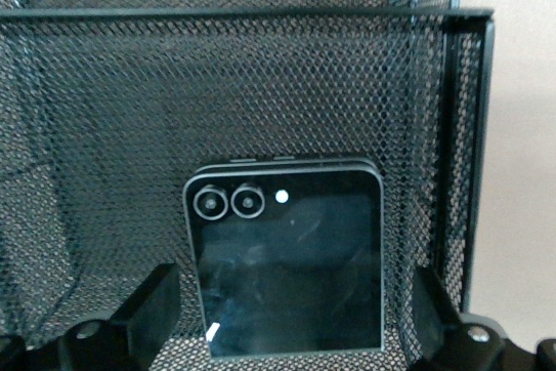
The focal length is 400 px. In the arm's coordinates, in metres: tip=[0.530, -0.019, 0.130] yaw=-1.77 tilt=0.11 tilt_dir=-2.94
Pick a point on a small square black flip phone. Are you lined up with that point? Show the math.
Small square black flip phone: pixel (284, 259)
Where the gripper would land: (300, 276)
Error right in the picture ≈ -0.005 m
Error up in the picture ≈ 0.014 m
Picture right, in the arm's axes = (cos(yaw), sin(yaw)) = (cos(-1.77), sin(-1.77)) = (-0.198, -0.980)
Picture up, in the arm's axes = (-sin(yaw), cos(yaw)) = (0.980, -0.198)
Move = error right · picture right + error up · picture up = -0.005 · (-0.198, -0.980) + 0.014 · (0.980, -0.198) = (0.015, 0.002) m
Goal = tip + move = (0.530, -0.019) + (0.015, 0.002) = (0.545, -0.017) m
Distance to move = √(0.015² + 0.002²) = 0.015 m
Lined up (within 0.02 m)? 0.015 < 0.02, so yes
